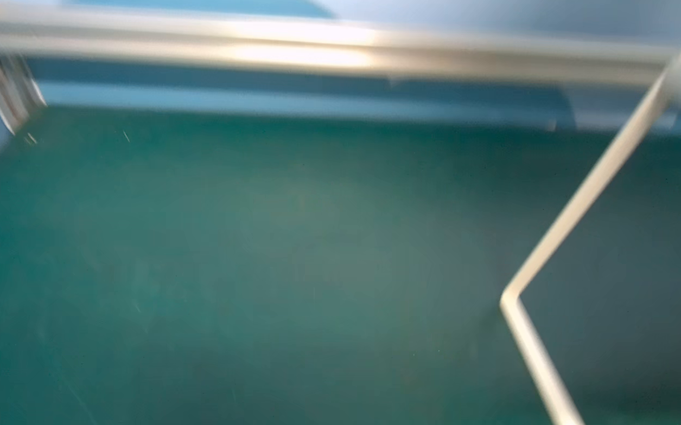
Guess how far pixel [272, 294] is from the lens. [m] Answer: I'd say 0.245 meters.
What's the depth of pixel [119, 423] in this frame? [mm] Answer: It's 174 millimeters away.
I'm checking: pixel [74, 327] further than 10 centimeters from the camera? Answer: Yes.
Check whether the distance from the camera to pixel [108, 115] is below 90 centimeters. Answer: Yes.
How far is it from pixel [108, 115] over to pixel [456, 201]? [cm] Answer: Somewhere around 35.5 centimeters.
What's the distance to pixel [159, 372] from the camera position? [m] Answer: Around 0.196 meters.
